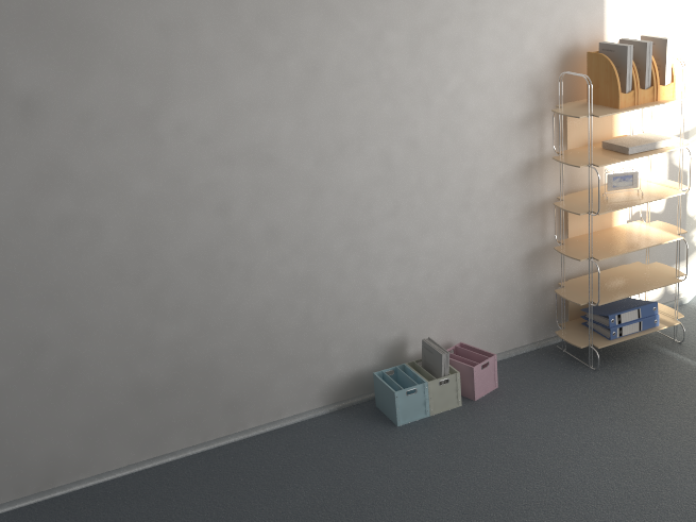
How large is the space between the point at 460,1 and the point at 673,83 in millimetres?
1165

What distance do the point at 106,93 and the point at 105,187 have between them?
410 millimetres

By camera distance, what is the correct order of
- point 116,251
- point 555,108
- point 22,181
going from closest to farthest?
1. point 22,181
2. point 116,251
3. point 555,108

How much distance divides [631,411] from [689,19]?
2.17 meters

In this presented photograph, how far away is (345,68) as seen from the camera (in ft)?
14.4

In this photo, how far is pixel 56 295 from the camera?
13.6 ft

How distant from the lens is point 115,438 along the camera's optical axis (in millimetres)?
4461

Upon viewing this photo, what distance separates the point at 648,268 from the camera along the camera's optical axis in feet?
17.4

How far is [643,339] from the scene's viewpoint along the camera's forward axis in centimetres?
533

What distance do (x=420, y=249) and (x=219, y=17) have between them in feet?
5.16

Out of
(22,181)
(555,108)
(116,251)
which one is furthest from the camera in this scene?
(555,108)

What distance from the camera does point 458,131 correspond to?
4.75m

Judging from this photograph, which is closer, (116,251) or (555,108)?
(116,251)

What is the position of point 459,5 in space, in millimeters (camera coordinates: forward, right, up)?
(4544, 538, 1230)

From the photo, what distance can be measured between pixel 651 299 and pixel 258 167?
2648 mm

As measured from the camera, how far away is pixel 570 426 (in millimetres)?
4559

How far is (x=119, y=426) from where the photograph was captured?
445 centimetres

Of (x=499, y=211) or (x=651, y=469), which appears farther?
(x=499, y=211)

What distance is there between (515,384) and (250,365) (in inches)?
55.8

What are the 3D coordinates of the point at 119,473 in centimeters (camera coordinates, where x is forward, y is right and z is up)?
(449, -109, -101)

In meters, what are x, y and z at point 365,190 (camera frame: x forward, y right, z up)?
(4.63, 0.08, 0.34)

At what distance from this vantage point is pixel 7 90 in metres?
3.81

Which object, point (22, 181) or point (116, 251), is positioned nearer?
point (22, 181)
